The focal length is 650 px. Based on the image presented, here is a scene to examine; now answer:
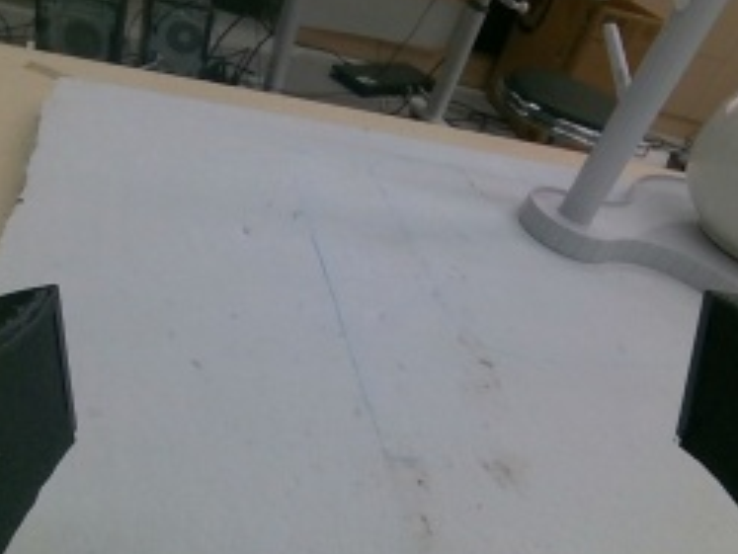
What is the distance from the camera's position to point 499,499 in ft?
0.724

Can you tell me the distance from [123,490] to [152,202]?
0.496ft

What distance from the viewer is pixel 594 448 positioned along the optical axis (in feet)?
0.842

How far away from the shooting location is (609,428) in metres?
0.270

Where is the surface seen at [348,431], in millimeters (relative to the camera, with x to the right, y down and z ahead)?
(-8, 53, 223)

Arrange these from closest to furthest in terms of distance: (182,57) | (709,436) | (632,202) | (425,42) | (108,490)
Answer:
(709,436) → (108,490) → (632,202) → (182,57) → (425,42)

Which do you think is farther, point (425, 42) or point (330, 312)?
point (425, 42)

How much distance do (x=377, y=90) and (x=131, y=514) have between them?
2284 mm

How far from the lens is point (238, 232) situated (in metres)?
0.294

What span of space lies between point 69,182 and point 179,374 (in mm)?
124

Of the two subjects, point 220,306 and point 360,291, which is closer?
point 220,306

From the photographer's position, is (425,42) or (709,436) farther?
(425,42)

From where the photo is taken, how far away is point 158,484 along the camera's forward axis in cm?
18.2

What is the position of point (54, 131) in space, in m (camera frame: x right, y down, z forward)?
(-0.159, -0.074, 0.313)

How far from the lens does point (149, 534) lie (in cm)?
17.0

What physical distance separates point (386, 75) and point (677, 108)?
4.861 feet

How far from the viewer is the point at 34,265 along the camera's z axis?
0.235 meters

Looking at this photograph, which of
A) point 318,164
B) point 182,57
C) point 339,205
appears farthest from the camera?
point 182,57

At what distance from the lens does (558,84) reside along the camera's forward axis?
57.36 inches

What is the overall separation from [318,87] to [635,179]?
1.908 metres

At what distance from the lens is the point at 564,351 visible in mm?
302

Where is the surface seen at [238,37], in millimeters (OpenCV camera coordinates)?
(-488, -894, 2359)

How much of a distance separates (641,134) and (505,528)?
230 mm
